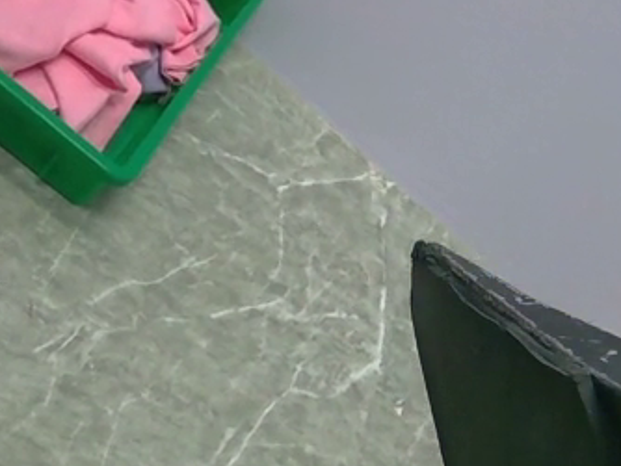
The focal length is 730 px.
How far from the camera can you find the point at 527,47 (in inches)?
28.96

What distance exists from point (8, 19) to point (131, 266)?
19.5cm

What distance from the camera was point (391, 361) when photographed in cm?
67.7

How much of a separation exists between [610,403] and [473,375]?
4.1 centimetres

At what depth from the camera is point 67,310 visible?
0.468 metres

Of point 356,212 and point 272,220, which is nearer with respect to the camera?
point 272,220

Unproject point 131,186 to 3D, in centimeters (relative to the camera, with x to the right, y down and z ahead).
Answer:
(-14.2, -3.7, 56.3)

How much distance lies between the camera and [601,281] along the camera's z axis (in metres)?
0.889

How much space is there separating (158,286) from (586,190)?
1.661 ft

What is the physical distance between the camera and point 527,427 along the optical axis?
0.323ft

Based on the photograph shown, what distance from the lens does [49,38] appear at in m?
0.479

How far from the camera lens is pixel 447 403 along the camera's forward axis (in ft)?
0.433

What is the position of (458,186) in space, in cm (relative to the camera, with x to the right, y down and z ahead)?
(16.6, -5.4, 85.0)

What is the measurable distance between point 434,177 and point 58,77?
482mm

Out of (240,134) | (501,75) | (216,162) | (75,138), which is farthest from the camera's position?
(501,75)

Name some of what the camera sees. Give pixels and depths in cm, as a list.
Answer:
- green tray (41, 145): 47.7 cm

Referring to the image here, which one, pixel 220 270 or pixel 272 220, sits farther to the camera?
pixel 272 220

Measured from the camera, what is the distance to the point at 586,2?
698 millimetres
